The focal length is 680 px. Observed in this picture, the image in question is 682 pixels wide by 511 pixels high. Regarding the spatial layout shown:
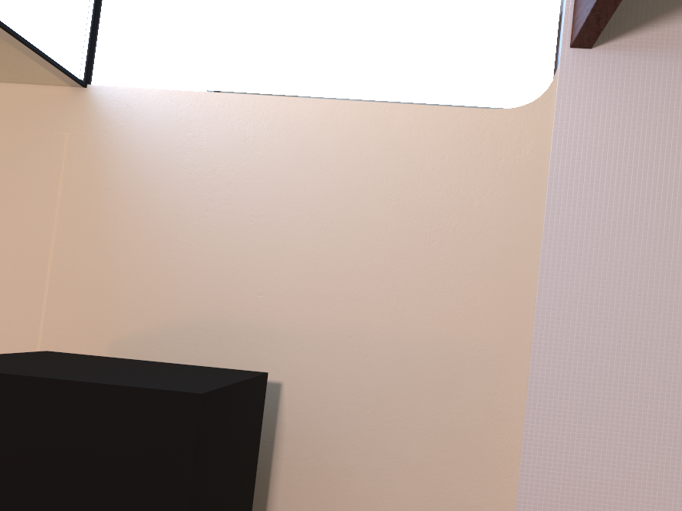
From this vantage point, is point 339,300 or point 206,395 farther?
point 339,300

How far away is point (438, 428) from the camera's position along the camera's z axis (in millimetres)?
2762

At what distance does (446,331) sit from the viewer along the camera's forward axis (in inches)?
110

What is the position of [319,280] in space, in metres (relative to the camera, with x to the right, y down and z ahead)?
(-0.09, 0.10, 2.87)

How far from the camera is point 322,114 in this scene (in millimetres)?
2975

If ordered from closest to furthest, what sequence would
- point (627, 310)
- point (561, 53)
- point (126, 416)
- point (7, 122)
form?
1. point (126, 416)
2. point (627, 310)
3. point (561, 53)
4. point (7, 122)

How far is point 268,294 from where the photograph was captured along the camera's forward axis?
2889 mm

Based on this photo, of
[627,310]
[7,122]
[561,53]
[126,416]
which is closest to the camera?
[126,416]

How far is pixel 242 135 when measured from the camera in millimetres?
2998

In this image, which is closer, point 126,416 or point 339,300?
point 126,416

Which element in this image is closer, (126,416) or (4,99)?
(126,416)

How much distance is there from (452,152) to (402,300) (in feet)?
2.16

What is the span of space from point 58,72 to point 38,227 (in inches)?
26.2

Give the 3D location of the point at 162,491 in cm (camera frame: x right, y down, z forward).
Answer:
(-46, 61, 174)

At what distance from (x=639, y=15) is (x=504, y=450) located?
1.89 metres

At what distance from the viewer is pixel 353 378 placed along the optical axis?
2.81 metres

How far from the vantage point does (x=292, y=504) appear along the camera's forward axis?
2806 mm

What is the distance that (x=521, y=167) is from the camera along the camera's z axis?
9.34ft

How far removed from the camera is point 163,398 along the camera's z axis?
1.76m

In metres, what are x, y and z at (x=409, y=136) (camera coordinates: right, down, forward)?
(0.29, -0.50, 2.92)

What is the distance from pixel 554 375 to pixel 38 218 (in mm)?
2302

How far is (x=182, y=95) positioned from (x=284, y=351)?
121 centimetres

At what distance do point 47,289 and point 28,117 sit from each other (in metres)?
0.78
